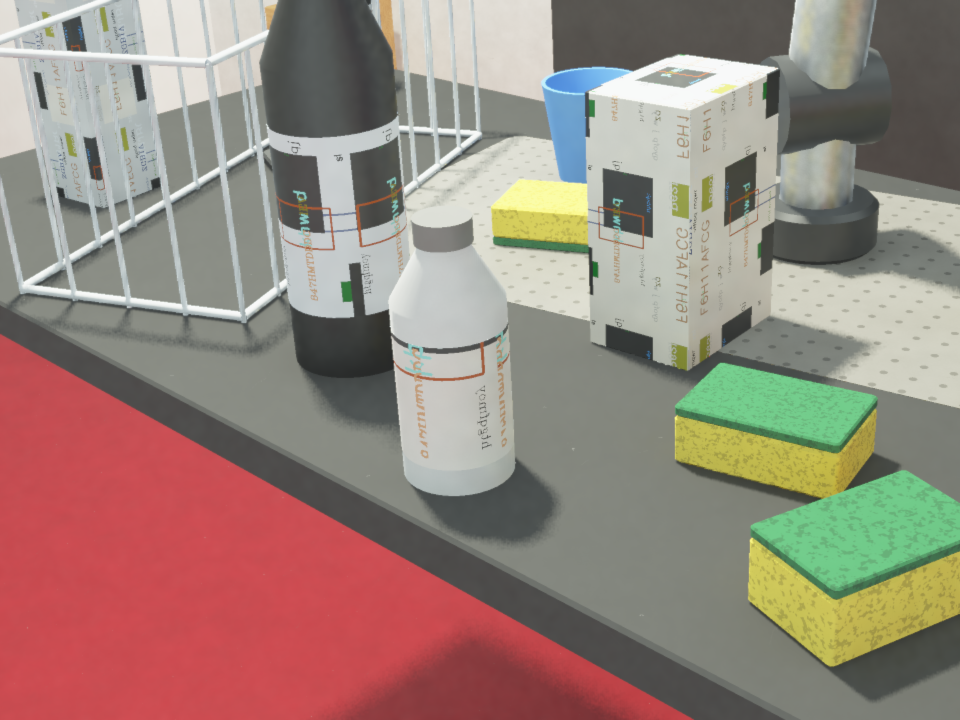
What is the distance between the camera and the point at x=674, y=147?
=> Roughly 77.9cm from the viewpoint.
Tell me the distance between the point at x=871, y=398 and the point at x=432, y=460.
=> Approximately 22.6cm.
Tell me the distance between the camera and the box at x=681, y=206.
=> The depth is 79.1cm.
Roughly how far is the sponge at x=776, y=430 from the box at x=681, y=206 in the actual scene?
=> It's about 15.6cm.
